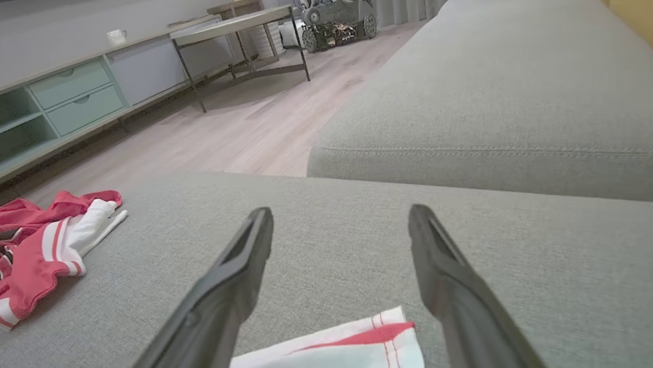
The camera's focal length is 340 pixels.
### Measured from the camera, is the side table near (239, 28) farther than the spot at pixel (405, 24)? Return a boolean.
False

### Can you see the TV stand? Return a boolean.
True

